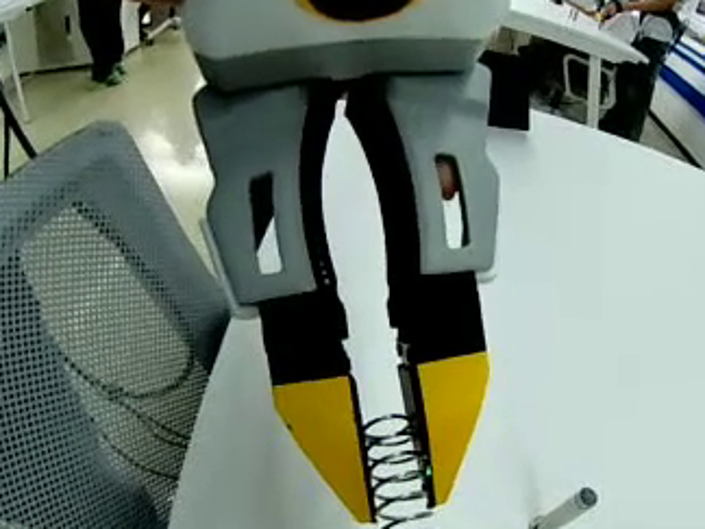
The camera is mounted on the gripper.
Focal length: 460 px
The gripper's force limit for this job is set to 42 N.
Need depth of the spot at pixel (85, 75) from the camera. 2904 mm.
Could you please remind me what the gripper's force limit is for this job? 42 N.
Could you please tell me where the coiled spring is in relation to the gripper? The spring is between the two yellow tips of the gripper.
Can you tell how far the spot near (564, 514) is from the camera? 194 mm.
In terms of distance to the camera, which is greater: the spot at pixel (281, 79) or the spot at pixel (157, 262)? The spot at pixel (157, 262).
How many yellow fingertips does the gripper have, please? Two yellow fingertips.
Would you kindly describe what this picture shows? A grey and black gripper holds a coiled metal spring over a white table, with a mesh chair to the left and people in the background.
